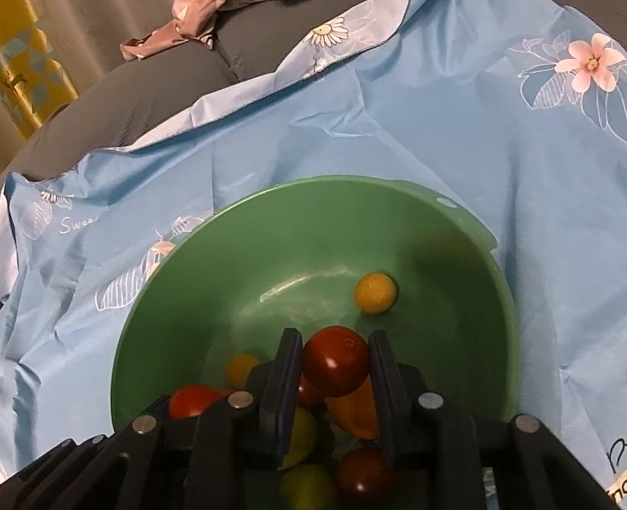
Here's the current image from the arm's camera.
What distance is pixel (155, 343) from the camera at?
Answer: 184 millimetres
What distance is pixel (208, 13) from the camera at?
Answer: 400 millimetres
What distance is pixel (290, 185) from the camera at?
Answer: 196 millimetres
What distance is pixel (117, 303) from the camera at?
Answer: 280 millimetres
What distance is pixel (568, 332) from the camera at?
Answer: 152 millimetres
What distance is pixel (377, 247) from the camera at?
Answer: 201 millimetres
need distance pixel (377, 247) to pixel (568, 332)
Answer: 139 millimetres
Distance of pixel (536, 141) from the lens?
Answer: 263 millimetres
